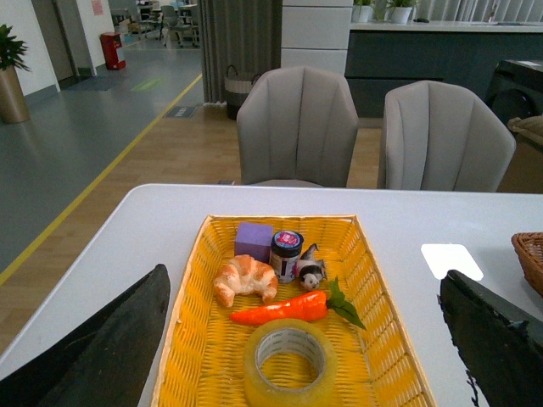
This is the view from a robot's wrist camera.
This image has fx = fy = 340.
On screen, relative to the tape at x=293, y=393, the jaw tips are higher.
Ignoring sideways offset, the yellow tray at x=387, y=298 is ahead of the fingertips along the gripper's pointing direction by 0.254m.
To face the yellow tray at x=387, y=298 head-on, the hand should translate 0.147m to the right and 0.261m down.
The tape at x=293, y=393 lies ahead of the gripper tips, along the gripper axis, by 0.130m.
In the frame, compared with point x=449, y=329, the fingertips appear higher.
